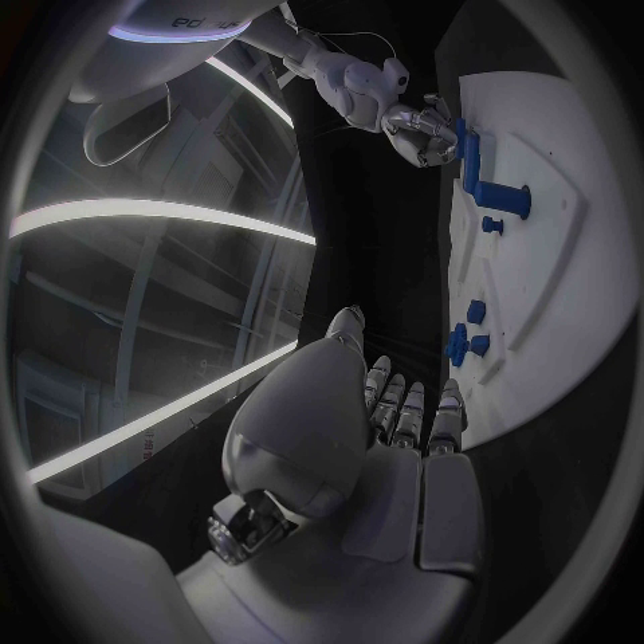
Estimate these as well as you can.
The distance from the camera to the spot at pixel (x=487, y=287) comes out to 12.9 centimetres.
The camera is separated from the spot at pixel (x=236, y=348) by 233.6 centimetres.
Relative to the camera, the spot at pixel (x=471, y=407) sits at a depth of 14.7 centimetres.
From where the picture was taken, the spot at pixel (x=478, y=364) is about 14.0 centimetres away.
